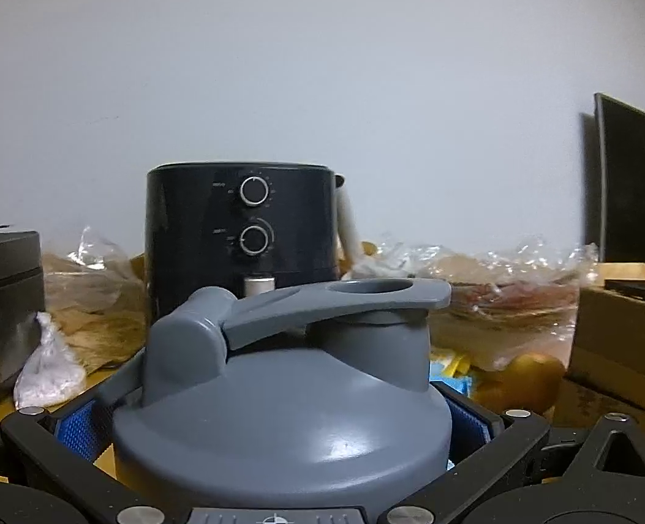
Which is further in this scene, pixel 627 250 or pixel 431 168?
pixel 627 250

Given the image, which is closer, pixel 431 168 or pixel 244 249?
pixel 244 249

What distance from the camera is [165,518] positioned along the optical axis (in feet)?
0.199

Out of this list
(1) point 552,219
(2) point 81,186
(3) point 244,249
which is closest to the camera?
(3) point 244,249

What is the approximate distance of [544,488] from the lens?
0.068 metres

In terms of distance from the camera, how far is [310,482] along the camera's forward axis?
0.254 feet

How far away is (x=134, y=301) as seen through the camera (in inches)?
29.20

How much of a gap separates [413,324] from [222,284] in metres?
0.437

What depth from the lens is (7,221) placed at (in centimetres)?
80.8

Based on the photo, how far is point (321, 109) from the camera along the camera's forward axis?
100.4 centimetres

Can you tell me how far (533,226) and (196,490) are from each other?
53.06 inches

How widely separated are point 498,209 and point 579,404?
0.902 m

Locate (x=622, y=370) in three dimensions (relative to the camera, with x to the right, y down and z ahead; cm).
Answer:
(27.0, 9.1, 33.4)

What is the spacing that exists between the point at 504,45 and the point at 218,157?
888 mm

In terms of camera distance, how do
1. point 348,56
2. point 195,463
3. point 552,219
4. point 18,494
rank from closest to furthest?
1. point 18,494
2. point 195,463
3. point 348,56
4. point 552,219

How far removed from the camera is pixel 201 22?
0.893 meters

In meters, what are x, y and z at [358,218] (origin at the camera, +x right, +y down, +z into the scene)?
(0.083, -0.102, 1.063)

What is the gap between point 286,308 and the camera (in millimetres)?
100

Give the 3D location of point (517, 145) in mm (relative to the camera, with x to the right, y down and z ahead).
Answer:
(565, -334, 1196)

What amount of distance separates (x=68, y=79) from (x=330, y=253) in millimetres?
703

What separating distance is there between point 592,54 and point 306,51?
1.069 metres

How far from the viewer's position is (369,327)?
0.101 m

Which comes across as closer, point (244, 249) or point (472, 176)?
point (244, 249)
